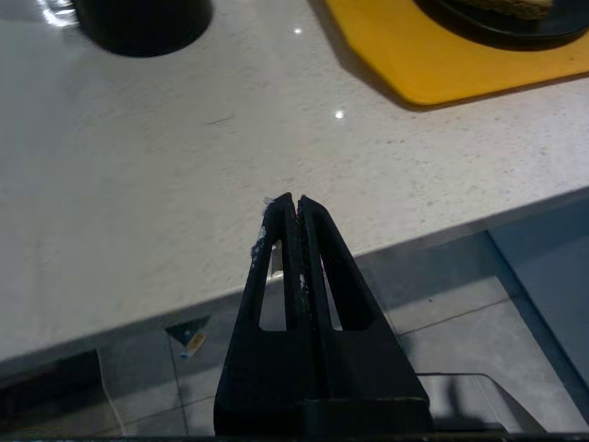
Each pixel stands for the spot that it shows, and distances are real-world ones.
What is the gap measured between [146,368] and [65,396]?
0.774 feet

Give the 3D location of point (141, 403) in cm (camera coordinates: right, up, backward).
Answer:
(-40.0, -47.6, -98.9)

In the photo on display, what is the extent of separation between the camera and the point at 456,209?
0.31 m

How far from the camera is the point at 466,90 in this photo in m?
0.36

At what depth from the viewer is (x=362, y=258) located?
0.951 feet

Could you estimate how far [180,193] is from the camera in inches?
11.82

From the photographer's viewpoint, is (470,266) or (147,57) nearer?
(147,57)

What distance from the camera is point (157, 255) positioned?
0.28 meters

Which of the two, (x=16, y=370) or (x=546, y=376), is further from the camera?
(x=546, y=376)

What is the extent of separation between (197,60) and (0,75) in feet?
0.59

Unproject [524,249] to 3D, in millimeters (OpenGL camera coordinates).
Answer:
(624, -79, -1131)

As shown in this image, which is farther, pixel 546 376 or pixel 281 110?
pixel 546 376

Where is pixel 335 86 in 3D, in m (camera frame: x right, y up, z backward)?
(0.036, 0.121, -0.365)

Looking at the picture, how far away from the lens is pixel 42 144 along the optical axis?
30.9 cm

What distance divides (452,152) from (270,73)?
0.17 metres

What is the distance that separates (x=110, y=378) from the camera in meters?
1.01

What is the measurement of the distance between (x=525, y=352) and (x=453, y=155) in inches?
39.80

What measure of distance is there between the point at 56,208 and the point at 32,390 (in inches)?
34.42

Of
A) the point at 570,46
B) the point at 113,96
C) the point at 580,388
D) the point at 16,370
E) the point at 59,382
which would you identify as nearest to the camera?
the point at 16,370

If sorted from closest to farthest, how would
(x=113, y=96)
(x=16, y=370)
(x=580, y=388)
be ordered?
(x=16, y=370), (x=113, y=96), (x=580, y=388)

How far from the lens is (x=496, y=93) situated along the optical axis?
0.37 metres

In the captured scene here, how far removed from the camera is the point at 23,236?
10.69 inches

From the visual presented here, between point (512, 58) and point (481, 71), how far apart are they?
0.04m
